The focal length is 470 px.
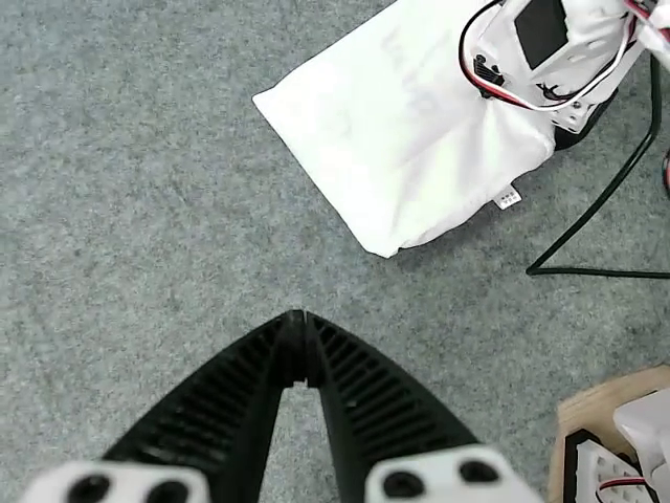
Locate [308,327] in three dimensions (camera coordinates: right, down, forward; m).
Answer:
(-0.004, 0.021, 0.124)

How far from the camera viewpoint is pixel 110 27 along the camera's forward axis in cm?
34.3

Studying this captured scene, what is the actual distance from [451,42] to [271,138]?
0.466 ft

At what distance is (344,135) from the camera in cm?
32.9

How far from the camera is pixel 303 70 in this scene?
335 millimetres

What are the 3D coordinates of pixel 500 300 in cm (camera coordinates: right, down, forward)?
(11.7, 3.5, 31.2)

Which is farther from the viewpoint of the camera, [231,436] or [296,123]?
[296,123]

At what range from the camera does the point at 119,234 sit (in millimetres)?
324

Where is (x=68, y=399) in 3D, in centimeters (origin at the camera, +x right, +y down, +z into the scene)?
(-16.5, 10.0, 31.1)

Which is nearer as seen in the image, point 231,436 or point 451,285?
point 231,436

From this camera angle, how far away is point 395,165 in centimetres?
32.5

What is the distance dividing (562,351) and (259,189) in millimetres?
225

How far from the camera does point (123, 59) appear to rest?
0.340 metres

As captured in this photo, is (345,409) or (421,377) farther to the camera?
(421,377)

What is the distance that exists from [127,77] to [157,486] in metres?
0.329

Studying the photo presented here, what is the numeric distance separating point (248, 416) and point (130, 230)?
263 millimetres

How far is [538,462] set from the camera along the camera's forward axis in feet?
0.979

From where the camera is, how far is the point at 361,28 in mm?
337

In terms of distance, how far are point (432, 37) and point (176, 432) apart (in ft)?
1.064

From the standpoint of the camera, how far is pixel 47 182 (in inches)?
12.96

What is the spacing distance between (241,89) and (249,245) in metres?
0.111
